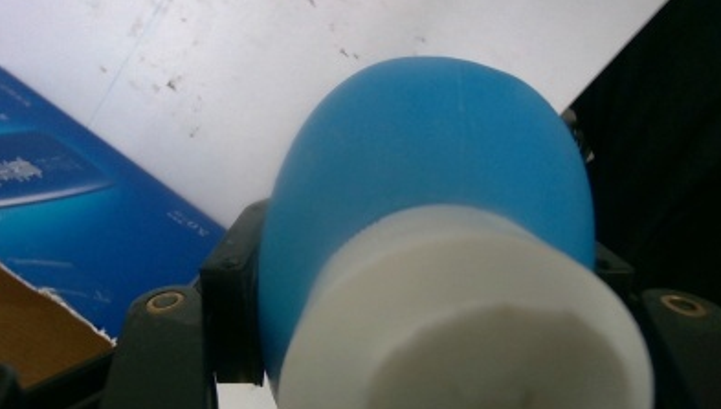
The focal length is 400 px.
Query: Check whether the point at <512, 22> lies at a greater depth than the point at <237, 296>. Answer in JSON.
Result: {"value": true}
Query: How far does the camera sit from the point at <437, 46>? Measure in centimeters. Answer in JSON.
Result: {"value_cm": 30.6}
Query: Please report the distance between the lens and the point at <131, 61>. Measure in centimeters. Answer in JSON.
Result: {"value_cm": 31.9}
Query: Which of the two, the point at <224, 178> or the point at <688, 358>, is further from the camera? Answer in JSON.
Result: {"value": "point at <224, 178>"}
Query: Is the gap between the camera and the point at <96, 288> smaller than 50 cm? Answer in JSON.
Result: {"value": true}
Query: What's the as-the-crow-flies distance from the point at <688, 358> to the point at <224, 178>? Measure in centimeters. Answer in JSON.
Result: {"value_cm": 32.6}
